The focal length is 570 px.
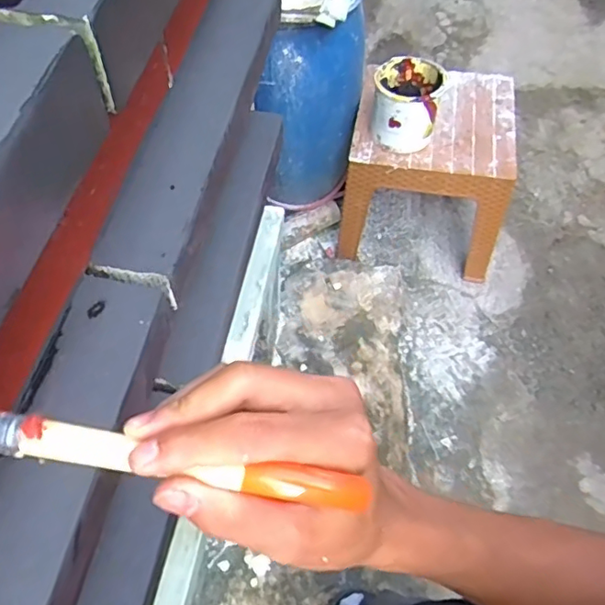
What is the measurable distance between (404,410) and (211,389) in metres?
1.544

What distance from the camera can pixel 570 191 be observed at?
86.98 inches

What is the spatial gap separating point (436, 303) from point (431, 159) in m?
0.519

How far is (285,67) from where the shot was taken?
1441mm

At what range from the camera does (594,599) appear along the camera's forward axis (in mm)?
338

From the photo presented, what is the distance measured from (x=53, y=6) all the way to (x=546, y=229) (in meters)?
2.071

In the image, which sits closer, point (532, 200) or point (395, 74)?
point (395, 74)

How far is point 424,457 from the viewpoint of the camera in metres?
1.619

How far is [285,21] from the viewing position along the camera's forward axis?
4.255ft

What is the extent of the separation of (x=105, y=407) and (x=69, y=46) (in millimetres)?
304

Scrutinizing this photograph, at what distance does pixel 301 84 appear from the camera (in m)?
1.489

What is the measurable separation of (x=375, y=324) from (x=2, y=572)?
1.483 meters

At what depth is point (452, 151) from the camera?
1608 millimetres

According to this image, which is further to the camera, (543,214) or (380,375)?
(543,214)

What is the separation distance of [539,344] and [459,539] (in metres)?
1.687

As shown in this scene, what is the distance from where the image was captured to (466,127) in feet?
5.437

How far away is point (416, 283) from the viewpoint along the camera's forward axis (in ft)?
6.430

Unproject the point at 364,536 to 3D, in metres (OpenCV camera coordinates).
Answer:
(0.027, 0.105, 0.264)

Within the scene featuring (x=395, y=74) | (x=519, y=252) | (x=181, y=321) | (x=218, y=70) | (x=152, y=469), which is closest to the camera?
(x=152, y=469)

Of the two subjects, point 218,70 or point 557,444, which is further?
point 557,444

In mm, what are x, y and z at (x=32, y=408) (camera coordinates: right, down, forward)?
(-238, 93, 495)

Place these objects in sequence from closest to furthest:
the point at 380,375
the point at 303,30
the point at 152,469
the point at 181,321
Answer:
the point at 152,469
the point at 181,321
the point at 303,30
the point at 380,375

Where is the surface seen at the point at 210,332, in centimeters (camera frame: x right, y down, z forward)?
(-14.4, 4.7, 88.7)
